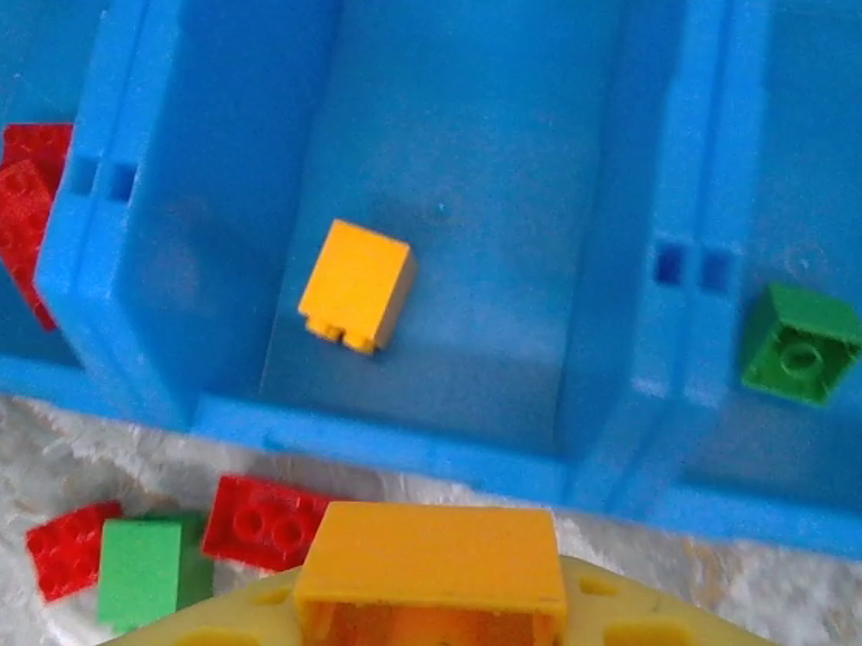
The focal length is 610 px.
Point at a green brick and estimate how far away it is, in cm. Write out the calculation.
Pixel: (805, 337)
Edges: (788, 398), (819, 294)
Size in pixels = sqrt((819 - 788)^2 + (398 - 294)^2) = 109 px
True size: about 4.2 cm
Distance = focal length * true size / size in pixels = 610 * 4.2 / 109 = 23.5 cm
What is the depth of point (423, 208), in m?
0.26
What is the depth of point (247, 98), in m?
0.21
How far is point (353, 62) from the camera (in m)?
0.28
